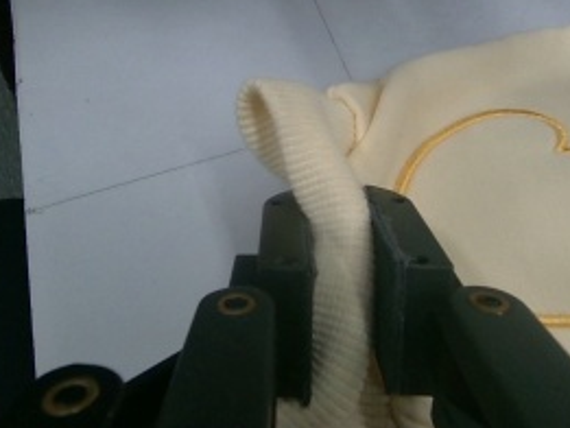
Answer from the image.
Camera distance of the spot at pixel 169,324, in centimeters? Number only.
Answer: 13
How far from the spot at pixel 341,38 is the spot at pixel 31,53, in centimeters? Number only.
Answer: 11
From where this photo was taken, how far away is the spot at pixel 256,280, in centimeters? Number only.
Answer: 8
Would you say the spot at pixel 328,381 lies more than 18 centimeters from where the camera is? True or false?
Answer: false
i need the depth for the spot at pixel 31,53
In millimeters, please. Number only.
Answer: 164
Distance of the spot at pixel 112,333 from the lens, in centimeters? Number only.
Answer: 13
